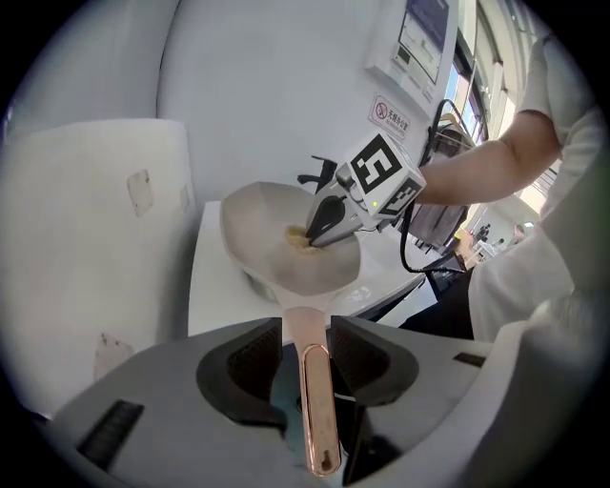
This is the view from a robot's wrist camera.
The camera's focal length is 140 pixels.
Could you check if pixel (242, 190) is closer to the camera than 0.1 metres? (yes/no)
No.
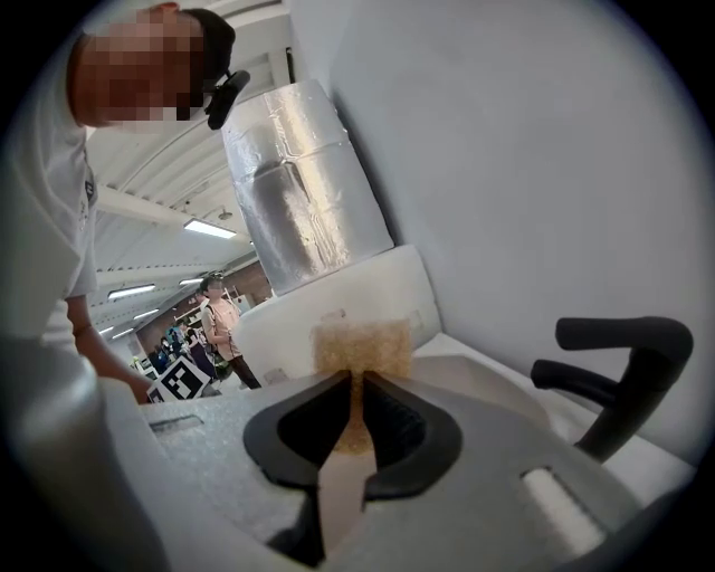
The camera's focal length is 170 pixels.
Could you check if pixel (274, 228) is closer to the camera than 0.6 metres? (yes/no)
Yes.
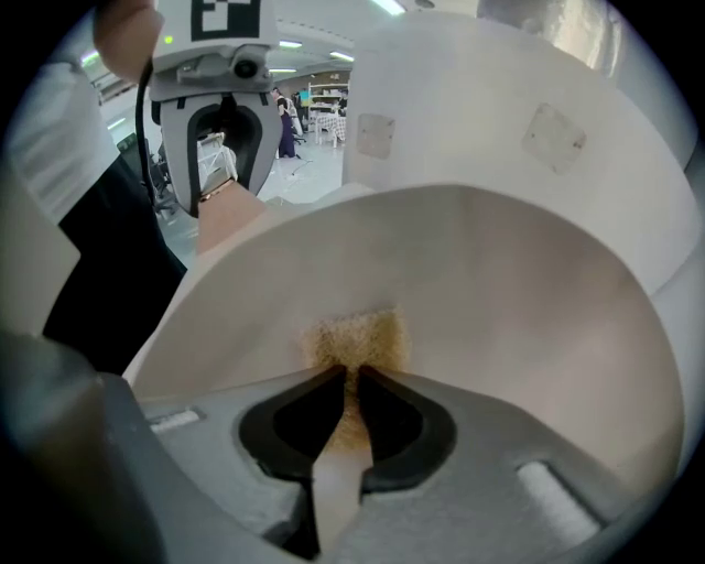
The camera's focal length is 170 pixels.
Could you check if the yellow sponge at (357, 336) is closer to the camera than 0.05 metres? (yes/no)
No.
